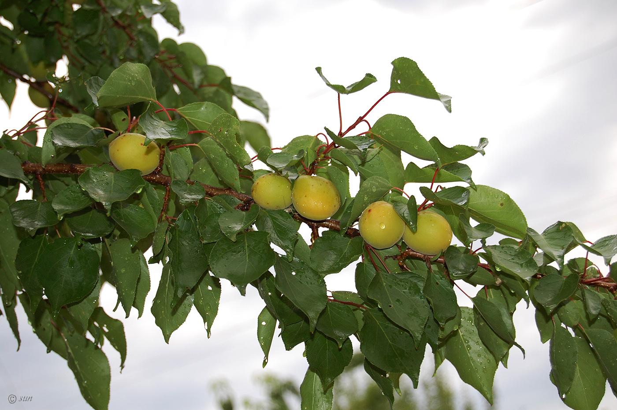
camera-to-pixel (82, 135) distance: 431 millimeters
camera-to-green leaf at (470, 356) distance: 450 millimeters
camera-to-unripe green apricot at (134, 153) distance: 423 millimeters
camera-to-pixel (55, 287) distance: 422 millimeters
